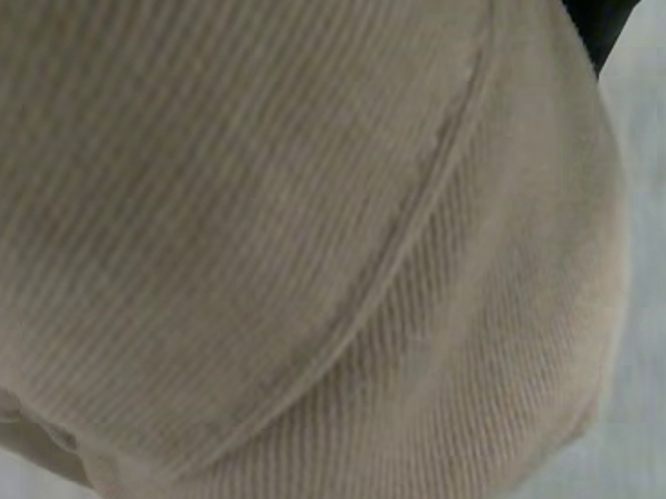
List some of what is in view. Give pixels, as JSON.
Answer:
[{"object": "ribbed beige cloth", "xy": [252, 207]}]

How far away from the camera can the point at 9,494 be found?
18.12 inches

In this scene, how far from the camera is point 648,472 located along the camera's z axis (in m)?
0.529

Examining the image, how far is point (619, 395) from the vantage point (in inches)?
20.81

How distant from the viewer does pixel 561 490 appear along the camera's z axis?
1.703 feet

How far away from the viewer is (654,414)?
0.532m

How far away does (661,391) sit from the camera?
0.534 meters
